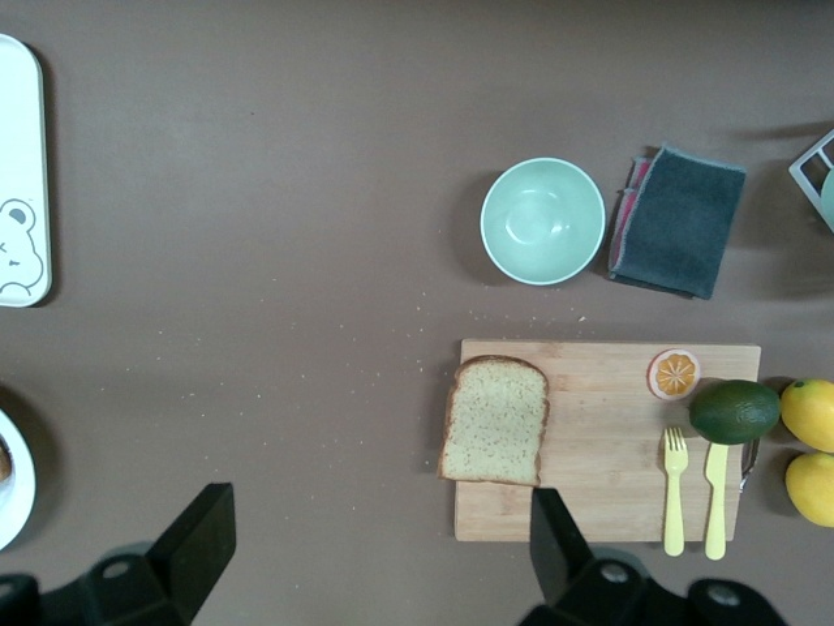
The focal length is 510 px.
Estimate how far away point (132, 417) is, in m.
0.56
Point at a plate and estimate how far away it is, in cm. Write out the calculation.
Location: (24, 211)
Edges: (25, 46), (25, 305)
Span in the image = 305 - 46 = 259 px
Physical span ≈ 25.8 cm
Depth = focal length × physical span / span in the image = 510 × 25.8 / 259 = 50.8 cm
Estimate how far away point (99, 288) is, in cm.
53.9
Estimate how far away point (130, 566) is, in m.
0.11
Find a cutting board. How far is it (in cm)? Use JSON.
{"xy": [606, 420], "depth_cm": 55.9}
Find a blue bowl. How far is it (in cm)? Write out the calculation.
Location: (542, 214)
Edges: (498, 266), (587, 176)
Span in the image = √((587 - 498)² + (266 - 176)²) = 127 px
Physical span ≈ 11.8 cm
Depth = focal length × physical span / span in the image = 510 × 11.8 / 127 = 47.4 cm
